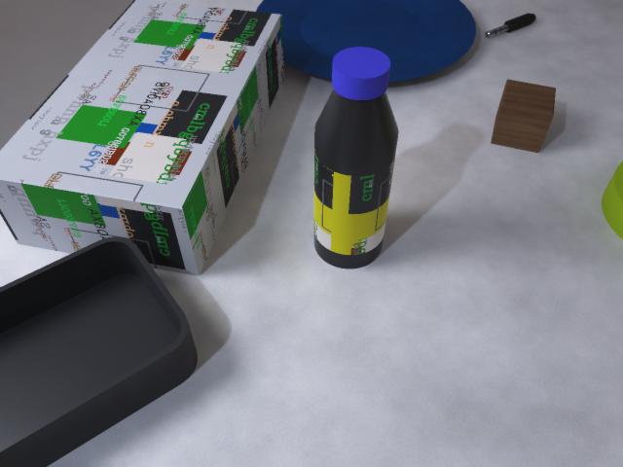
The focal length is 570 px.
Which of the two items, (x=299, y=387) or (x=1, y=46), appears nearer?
(x=299, y=387)

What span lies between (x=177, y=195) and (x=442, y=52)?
327 mm

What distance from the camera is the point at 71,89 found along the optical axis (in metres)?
0.41

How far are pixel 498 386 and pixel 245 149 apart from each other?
24.8cm

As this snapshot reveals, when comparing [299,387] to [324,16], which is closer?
[299,387]

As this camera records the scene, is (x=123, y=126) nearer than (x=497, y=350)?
No

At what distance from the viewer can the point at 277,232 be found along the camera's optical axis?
40.8 cm

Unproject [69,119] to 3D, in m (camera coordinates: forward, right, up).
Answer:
(0.387, -0.164, 0.078)

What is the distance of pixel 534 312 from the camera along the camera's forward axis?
1.189 ft

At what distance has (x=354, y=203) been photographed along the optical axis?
338mm

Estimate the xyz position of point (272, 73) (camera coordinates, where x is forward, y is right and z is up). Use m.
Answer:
(0.484, -0.033, 0.136)

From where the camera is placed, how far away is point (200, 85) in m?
0.41

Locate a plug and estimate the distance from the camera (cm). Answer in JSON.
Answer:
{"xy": [513, 24], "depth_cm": 58.3}

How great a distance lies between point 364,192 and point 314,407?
0.412 feet

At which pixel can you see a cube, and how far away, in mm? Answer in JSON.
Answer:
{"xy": [524, 116], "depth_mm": 444}

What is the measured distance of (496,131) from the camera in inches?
18.19

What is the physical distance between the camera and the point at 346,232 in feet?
1.17

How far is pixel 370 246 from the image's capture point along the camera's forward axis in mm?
374

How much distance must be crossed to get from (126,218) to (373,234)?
0.507 ft
